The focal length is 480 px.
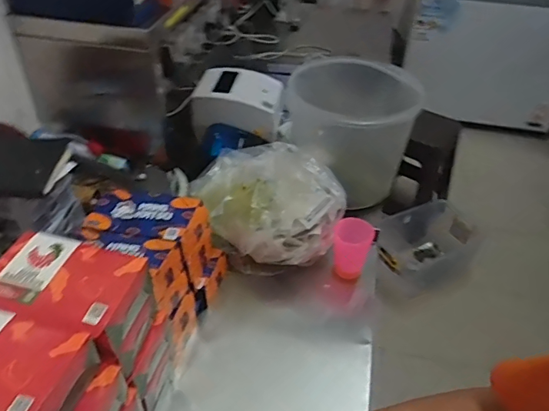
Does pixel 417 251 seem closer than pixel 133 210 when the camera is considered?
No

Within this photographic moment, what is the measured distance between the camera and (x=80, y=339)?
0.514 meters

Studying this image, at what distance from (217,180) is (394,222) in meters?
1.314

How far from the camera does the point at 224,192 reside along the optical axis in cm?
100.3

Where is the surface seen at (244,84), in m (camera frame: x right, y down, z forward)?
(-0.077, -0.317, 1.258)

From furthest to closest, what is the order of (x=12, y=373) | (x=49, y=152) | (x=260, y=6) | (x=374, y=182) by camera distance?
(x=260, y=6), (x=374, y=182), (x=49, y=152), (x=12, y=373)

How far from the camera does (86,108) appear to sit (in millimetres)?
1078

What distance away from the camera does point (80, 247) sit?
61.5 cm

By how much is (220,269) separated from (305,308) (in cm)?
22.9

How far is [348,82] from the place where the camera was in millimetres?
1690

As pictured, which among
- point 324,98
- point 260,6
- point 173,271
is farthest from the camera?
point 260,6

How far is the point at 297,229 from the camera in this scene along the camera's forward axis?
962 mm

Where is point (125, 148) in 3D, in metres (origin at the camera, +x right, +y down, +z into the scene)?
(-0.345, -0.133, 1.112)

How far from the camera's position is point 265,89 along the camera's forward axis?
1.267 m

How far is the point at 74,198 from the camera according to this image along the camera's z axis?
0.963 meters

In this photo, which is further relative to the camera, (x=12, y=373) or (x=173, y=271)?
(x=173, y=271)

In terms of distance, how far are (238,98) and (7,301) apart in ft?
2.551

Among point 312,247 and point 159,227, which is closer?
point 159,227

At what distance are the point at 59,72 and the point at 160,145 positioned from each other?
25.7 cm

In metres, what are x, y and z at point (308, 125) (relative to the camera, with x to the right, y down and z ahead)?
(0.080, -0.185, 1.121)

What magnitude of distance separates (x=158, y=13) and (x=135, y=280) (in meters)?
0.618

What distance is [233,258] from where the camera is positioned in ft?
3.328

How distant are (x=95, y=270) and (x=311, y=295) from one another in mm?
582
